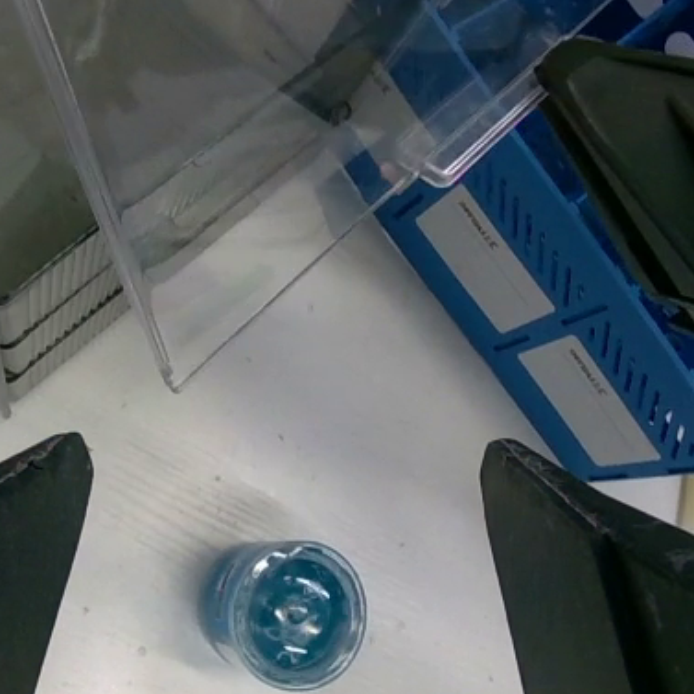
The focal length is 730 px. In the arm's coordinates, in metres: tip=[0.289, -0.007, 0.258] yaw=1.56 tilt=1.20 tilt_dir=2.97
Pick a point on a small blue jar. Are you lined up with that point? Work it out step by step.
Small blue jar: at (286, 610)
Where the gripper would land if lowered straight down: (108, 528)
Error right in the picture ≈ 0.065 m
Error up in the picture ≈ -0.036 m
Picture right, in the arm's axes = (cos(yaw), sin(yaw)) = (cos(1.56), sin(1.56)) = (0.011, 1.000)
Picture up, in the arm's axes = (-sin(yaw), cos(yaw)) = (-1.000, 0.011)
Move = error right · picture right + error up · picture up = 0.065 · (0.011, 1.000) + (-0.036) · (-1.000, 0.011) = (0.037, 0.065) m
Goal = tip + move = (0.289, -0.007) + (0.037, 0.065) = (0.326, 0.058) m
Distance to move = √(0.037² + 0.065²) = 0.075 m
Lined up (within 0.02 m)? 0.075 ≥ 0.02, so no
